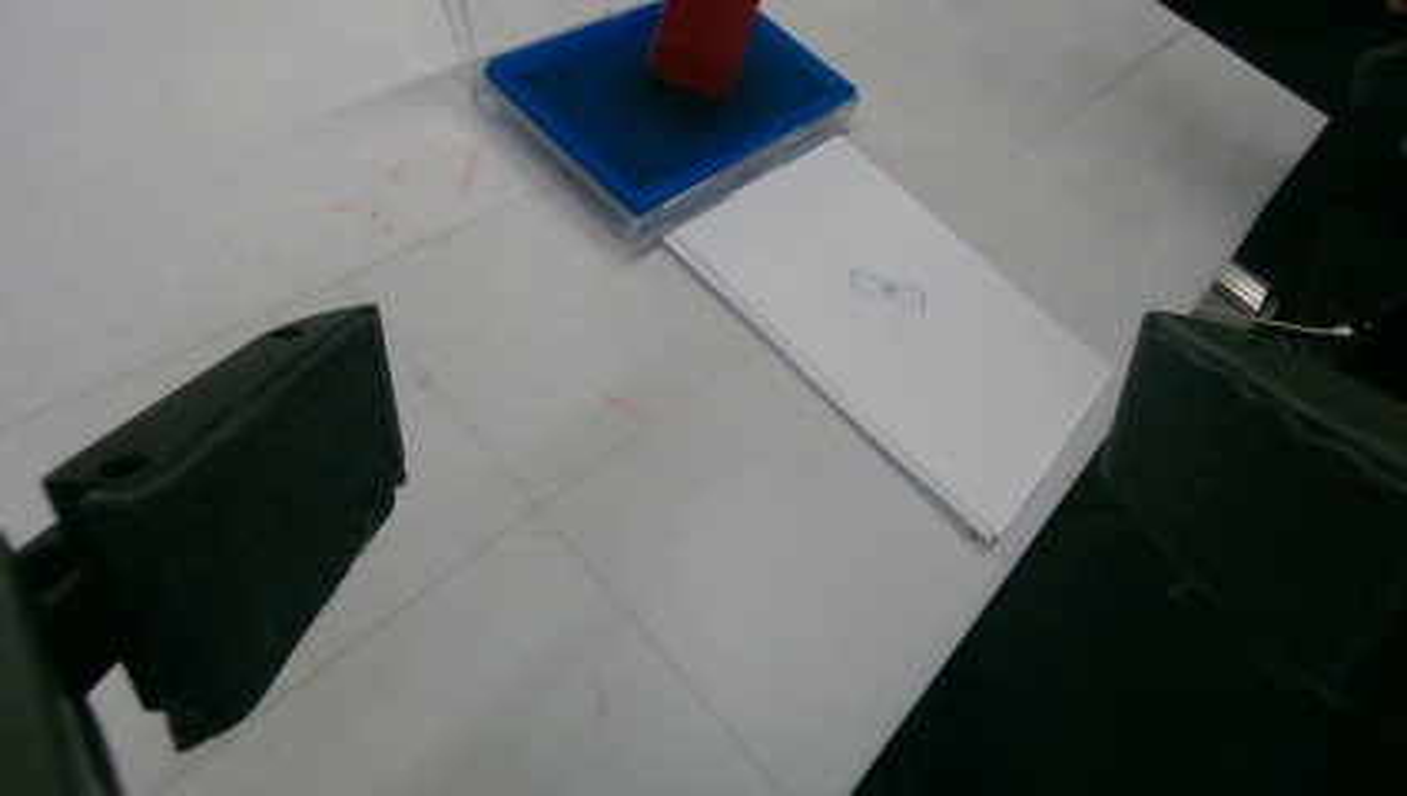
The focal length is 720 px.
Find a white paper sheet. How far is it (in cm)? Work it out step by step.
Location: (920, 339)
Endpoints: (753, 184), (1050, 459)
Apparent size = √((1050 − 753)² + (459 − 184)²) = 405 px
True size ≈ 14.7 cm
Distance from the camera = focal length × true size / apparent size = 720 × 14.7 / 405 = 26.1 cm
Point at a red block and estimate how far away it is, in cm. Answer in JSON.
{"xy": [701, 58], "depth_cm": 26.4}
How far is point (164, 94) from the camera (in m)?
0.23
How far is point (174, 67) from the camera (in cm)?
23.5
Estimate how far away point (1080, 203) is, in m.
0.34
